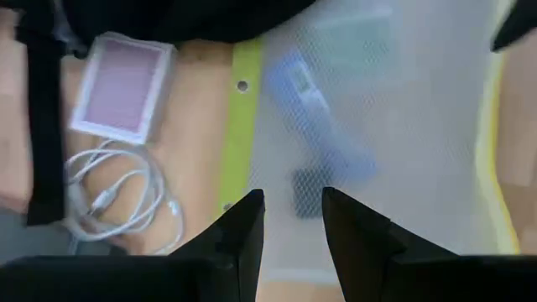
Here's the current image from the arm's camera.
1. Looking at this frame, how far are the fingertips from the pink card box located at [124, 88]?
Distance is 202 millimeters.
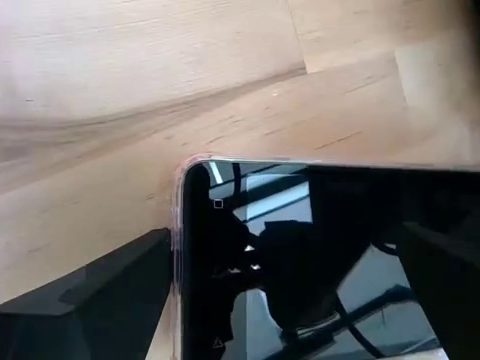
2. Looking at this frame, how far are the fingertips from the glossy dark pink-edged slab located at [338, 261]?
Distance is 24 millimeters.
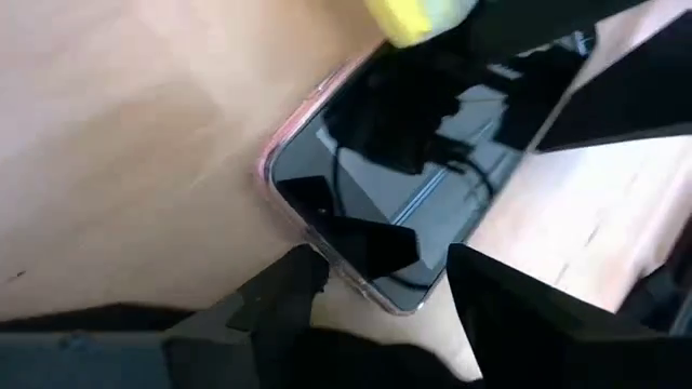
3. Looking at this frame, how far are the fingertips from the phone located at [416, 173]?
Distance is 29 millimeters.
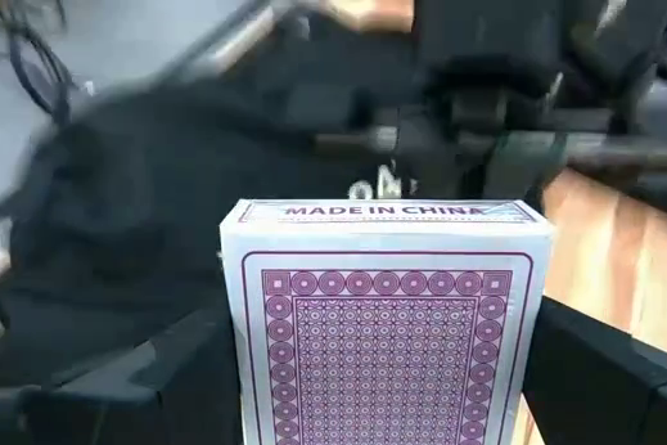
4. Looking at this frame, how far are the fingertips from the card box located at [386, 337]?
Distance is 21 millimeters.
